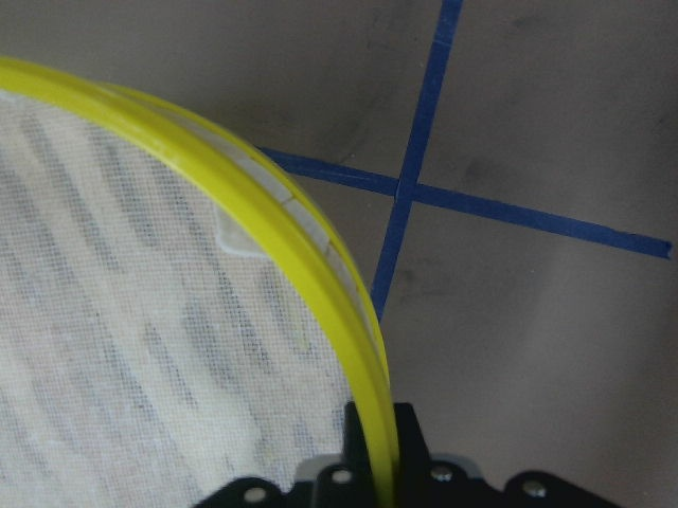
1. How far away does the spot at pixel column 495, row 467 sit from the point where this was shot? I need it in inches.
The camera is 12.1 inches from the spot at pixel column 495, row 467.
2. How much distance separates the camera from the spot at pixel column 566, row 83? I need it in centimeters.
25.5 centimeters, roughly.
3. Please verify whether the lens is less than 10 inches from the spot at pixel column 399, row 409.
Yes.
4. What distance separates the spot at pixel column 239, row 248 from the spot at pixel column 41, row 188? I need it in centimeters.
Roughly 5.8 centimeters.
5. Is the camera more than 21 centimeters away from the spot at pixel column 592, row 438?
Yes.
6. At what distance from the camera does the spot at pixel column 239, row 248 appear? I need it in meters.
The depth is 0.138 meters.
